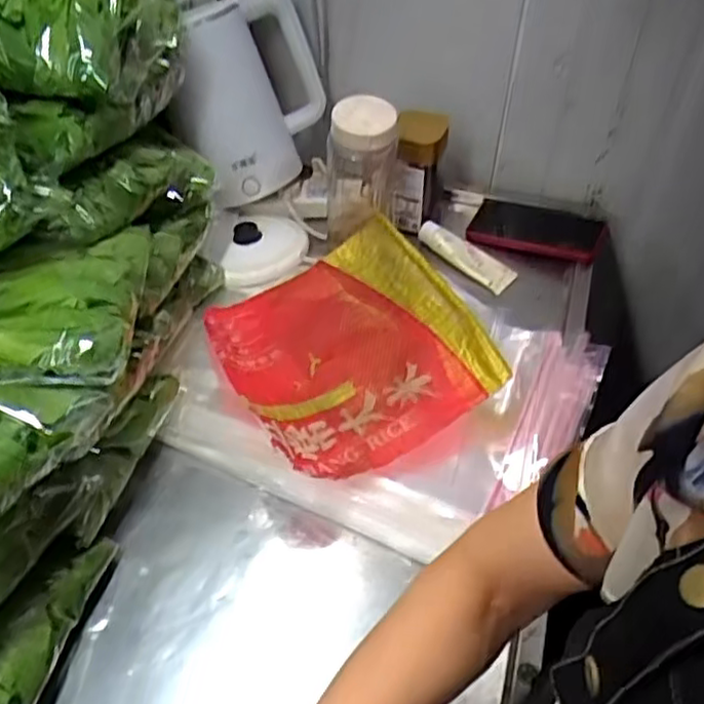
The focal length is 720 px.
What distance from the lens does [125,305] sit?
2.114 ft

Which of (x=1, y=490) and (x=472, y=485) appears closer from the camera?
(x=1, y=490)

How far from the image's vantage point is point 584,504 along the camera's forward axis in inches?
14.16

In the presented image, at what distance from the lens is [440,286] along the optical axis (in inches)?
30.98

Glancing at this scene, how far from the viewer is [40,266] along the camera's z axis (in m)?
0.630

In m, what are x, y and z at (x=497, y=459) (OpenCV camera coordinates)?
(0.142, 0.105, 0.704)

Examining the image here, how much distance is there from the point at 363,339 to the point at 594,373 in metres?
0.249

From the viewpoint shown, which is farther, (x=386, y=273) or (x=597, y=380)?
(x=386, y=273)

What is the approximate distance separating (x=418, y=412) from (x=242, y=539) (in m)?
0.204

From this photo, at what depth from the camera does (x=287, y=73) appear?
3.525 feet

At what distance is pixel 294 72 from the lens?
1060 mm

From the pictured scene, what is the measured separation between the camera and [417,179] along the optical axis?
0.935 metres

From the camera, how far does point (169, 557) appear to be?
660 millimetres

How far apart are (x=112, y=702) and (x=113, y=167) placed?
0.497 metres

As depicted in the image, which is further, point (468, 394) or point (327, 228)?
point (327, 228)

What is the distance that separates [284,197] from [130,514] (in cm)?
49.4

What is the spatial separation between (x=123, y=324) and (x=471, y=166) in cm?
60.3

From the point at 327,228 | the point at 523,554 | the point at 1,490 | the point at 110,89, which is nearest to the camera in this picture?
the point at 523,554

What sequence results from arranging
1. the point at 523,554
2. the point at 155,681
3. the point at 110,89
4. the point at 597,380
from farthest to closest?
the point at 597,380
the point at 110,89
the point at 155,681
the point at 523,554

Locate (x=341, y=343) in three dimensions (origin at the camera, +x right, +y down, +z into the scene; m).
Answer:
(-0.012, -0.010, 0.811)

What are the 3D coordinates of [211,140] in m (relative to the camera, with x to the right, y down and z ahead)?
(-0.216, -0.327, 1.116)

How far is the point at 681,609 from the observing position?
25.3 cm

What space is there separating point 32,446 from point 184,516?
0.654 feet
